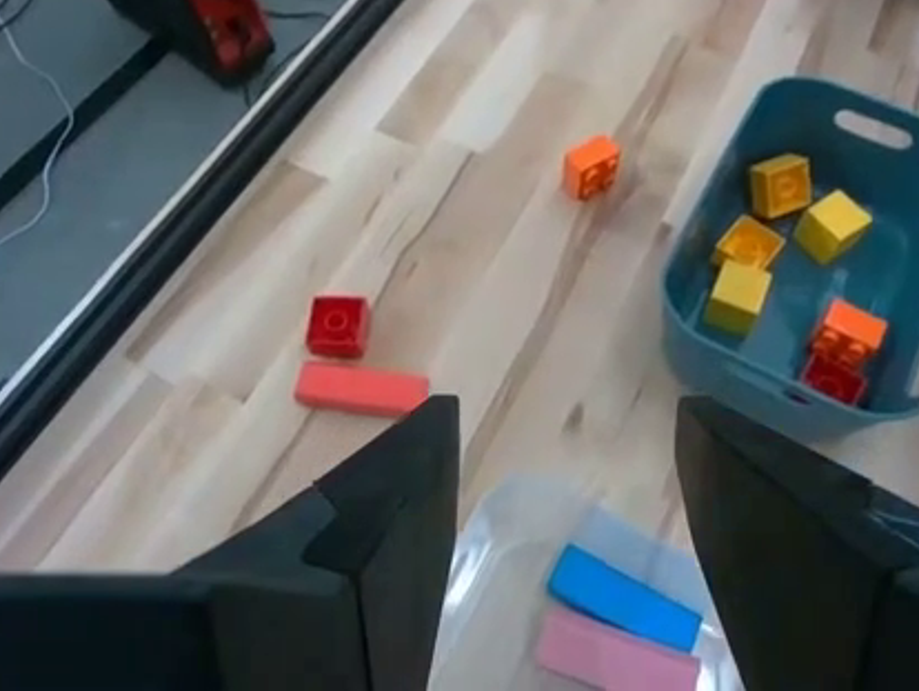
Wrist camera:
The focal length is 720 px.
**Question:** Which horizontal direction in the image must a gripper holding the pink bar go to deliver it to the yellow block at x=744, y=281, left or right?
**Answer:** right

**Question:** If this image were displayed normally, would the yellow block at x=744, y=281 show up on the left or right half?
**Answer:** right

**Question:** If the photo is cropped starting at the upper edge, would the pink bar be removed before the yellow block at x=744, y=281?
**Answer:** no

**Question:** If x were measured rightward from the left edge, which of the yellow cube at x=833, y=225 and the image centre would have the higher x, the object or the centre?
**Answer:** the object

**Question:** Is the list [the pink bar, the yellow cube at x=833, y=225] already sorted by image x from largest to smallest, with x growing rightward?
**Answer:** no

